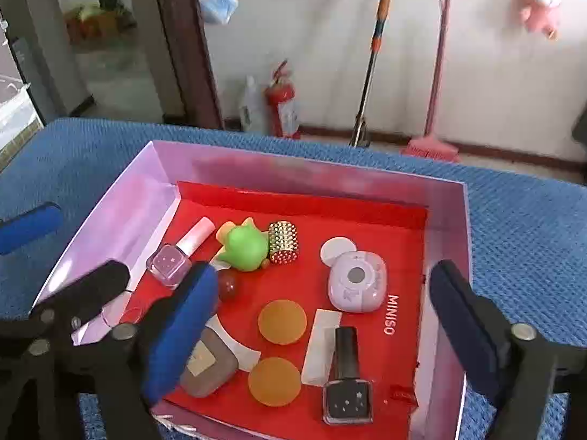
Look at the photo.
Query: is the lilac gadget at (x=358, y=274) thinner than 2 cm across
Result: No
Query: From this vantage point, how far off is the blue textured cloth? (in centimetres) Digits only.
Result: 28.1
